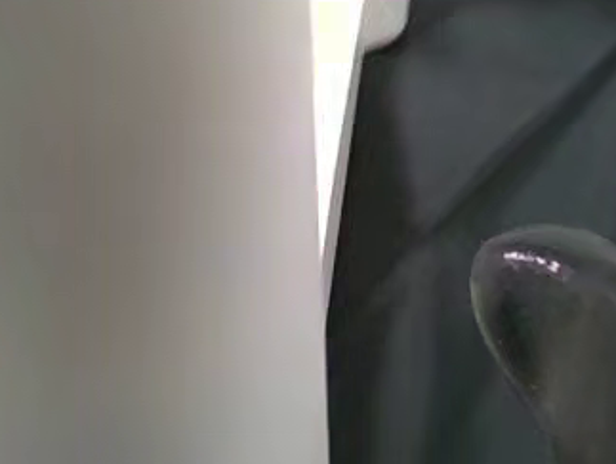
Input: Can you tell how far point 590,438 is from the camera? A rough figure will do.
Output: approximately 3 in
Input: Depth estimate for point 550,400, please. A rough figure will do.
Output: approximately 3 in
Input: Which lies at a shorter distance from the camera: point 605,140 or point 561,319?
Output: point 561,319
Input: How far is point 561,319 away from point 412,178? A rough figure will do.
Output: approximately 11 in
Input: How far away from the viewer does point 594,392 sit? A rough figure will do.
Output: approximately 3 in
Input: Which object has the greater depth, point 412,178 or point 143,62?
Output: point 412,178
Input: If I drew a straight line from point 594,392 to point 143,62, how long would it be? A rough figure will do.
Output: approximately 2 in
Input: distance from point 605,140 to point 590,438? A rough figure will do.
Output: approximately 14 in
